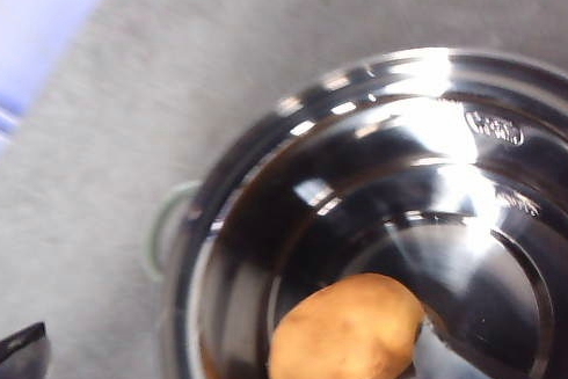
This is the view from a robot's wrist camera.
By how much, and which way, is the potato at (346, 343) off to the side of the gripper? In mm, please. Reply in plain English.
For the potato at (346, 343): 55 millimetres right.
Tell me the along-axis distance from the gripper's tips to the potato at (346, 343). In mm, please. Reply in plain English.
105 millimetres ahead.
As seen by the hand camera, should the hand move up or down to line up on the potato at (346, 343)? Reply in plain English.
Go down.
